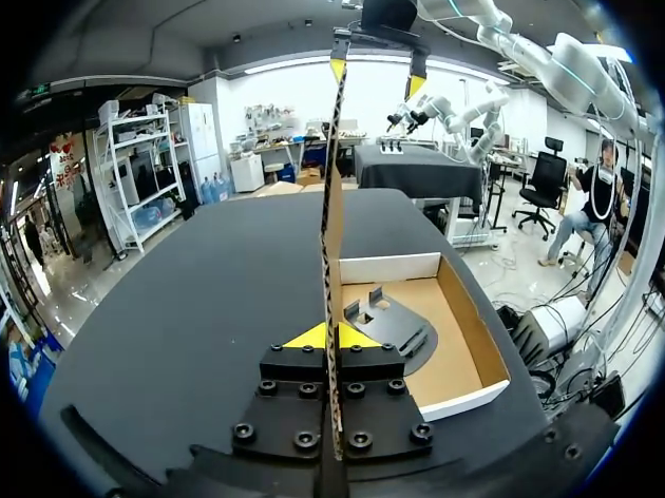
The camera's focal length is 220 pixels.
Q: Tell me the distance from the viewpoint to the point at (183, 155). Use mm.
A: approximately 3029 millimeters
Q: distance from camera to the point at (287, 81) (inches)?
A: approximately 148.3 inches
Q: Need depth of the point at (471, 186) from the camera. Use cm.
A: approximately 111.5 centimeters
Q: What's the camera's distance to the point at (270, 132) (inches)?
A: approximately 170.0 inches
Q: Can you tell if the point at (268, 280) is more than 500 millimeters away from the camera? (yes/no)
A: no
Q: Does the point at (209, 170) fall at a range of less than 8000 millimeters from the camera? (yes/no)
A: yes
